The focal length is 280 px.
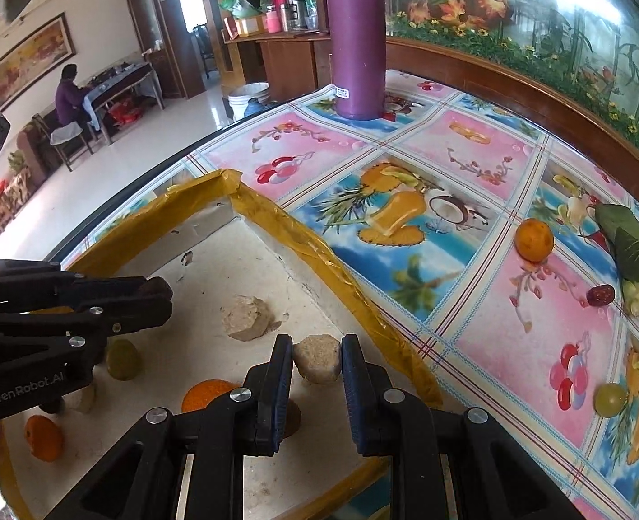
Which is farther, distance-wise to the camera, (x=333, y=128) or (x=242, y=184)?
(x=333, y=128)

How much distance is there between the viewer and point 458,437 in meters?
0.06

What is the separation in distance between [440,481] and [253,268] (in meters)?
0.15

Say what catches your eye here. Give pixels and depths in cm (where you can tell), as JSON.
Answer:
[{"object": "green grape", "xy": [611, 398]}, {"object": "red date", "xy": [601, 294]}, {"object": "purple flask", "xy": [358, 44], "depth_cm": 23.2}, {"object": "beige foam block", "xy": [317, 358], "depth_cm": 11.2}]

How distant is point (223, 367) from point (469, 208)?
21.1 centimetres

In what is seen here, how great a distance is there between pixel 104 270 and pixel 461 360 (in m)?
0.23

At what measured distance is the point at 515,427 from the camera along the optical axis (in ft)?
0.33

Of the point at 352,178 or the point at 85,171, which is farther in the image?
the point at 85,171

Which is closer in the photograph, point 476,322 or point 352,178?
point 476,322

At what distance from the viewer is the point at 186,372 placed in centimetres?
13.7

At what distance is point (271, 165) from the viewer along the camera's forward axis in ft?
0.83

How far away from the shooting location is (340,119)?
305 mm

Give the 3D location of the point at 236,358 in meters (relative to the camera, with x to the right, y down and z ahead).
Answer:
(-0.046, 0.054, 0.141)

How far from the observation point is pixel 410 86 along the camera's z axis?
1.138 ft

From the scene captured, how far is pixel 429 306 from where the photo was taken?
0.501 ft

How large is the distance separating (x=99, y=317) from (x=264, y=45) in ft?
5.38

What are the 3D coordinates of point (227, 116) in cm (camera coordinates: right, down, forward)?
(-84.8, -134.5, 223.9)

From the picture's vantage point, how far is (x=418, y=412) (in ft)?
0.22
